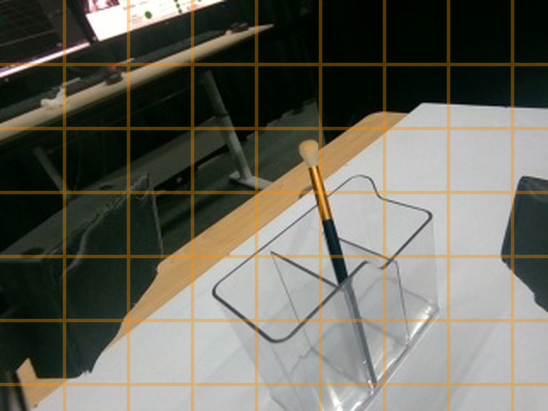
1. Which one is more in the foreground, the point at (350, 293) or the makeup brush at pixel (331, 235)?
the point at (350, 293)
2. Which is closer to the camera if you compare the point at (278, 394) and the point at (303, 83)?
the point at (278, 394)
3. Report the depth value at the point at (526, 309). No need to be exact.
24 centimeters
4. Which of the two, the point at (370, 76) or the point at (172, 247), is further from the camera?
the point at (172, 247)
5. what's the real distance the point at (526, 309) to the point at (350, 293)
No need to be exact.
15 centimeters
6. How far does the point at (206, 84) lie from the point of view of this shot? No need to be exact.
167 centimeters
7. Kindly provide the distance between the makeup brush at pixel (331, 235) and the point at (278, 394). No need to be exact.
10 centimeters
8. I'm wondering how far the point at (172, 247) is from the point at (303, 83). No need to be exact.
159 centimeters
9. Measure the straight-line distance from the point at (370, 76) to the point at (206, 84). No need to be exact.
77 centimeters
